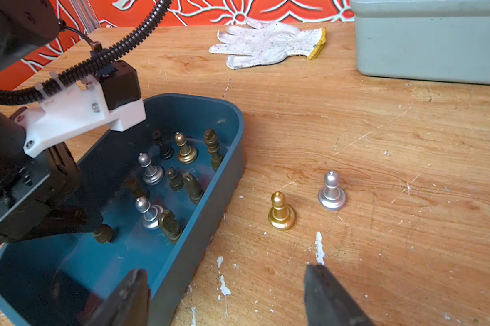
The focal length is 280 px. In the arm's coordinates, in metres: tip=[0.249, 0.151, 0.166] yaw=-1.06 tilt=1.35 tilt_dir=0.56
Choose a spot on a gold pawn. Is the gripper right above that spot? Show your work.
Gold pawn: pixel (280, 214)
Where the gripper would land: below the image
Offset right in the image ≈ 0.020 m
Offset up in the image ≈ 0.111 m
Image right, in the arm's axes = (cos(yaw), sin(yaw)) = (cos(-1.06), sin(-1.06)) = (0.489, -0.872)
Image up, in the arm's axes = (-sin(yaw), cos(yaw)) = (0.872, 0.489)
Move = offset right × image right + offset up × image up = 0.020 × (0.489, -0.872) + 0.111 × (0.872, 0.489) = (0.107, 0.037) m
Target = tip + move = (0.249, 0.151) + (0.107, 0.037) = (0.356, 0.188) m
Distance to move = √(0.107² + 0.037²) = 0.113 m
Lined up (within 0.02 m)? 0.113 ≥ 0.02, so no
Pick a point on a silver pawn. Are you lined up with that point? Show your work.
Silver pawn: pixel (330, 195)
Where the gripper would land: below the image
Offset right in the image ≈ 0.069 m
Offset up in the image ≈ 0.123 m
Image right, in the arm's axes = (cos(yaw), sin(yaw)) = (cos(-1.06), sin(-1.06)) = (0.489, -0.872)
Image up, in the arm's axes = (-sin(yaw), cos(yaw)) = (0.872, 0.489)
Move = offset right × image right + offset up × image up = 0.069 × (0.489, -0.872) + 0.123 × (0.872, 0.489) = (0.141, 0.000) m
Target = tip + move = (0.249, 0.151) + (0.141, 0.000) = (0.390, 0.151) m
Distance to move = √(0.141² + 0.000²) = 0.141 m
Lined up (within 0.02 m)? 0.141 ≥ 0.02, so no
